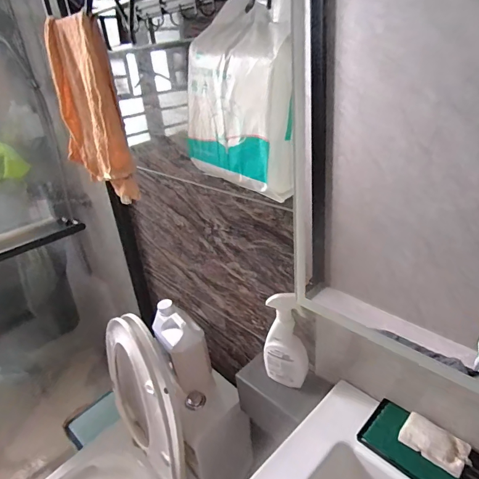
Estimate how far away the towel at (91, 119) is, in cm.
79.6
